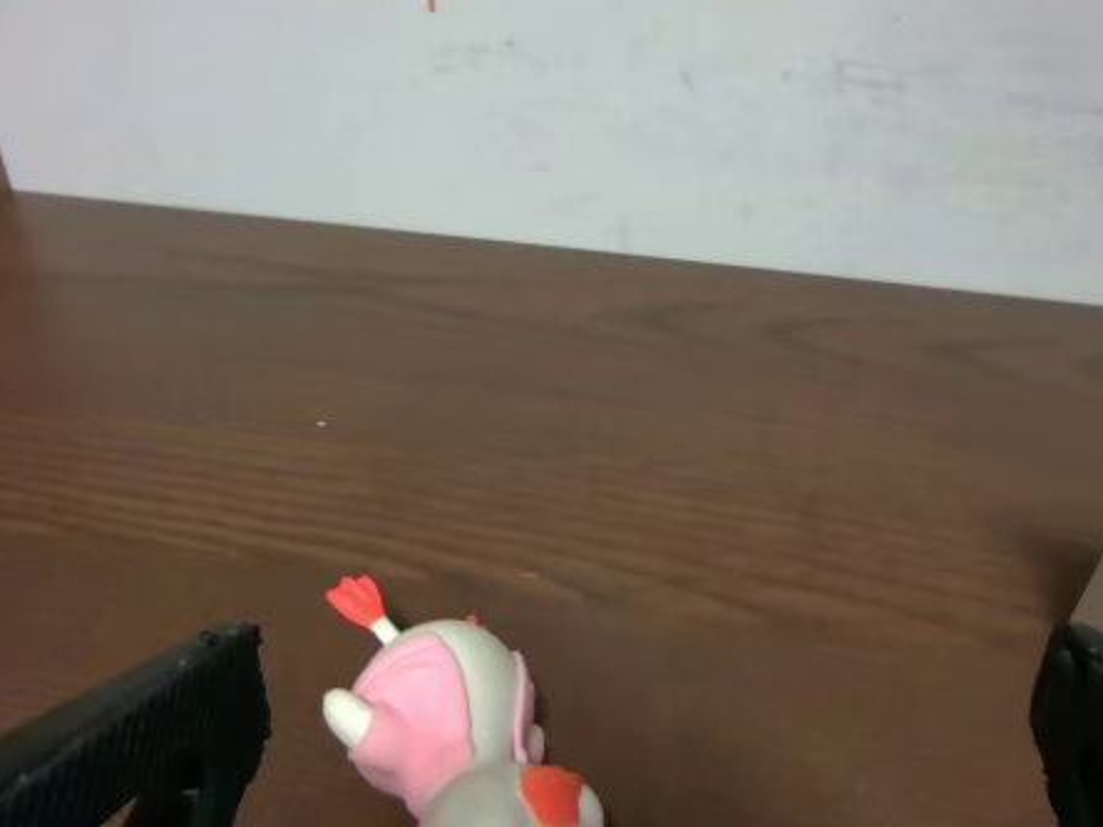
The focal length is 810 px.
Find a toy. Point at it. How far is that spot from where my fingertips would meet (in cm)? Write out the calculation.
Where the fingertips would meet: pixel (631, 667), depth: about 9.5 cm
Toy: pixel (431, 718), depth: about 22.0 cm
Ahead = object depth - fingertip depth = 22.0 - 9.5 = 12.5 cm
Right of the fingertips: about -5.6 cm
Down from the fingertips: about 5.9 cm
Total distance = sqrt(ahead^2 + right^2 + down^2) = sqrt(12.5^2 + (-5.6)^2 + 5.9^2) = 14.9 cm
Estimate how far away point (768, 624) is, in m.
0.319
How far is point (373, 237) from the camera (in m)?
0.608
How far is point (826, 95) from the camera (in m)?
0.541
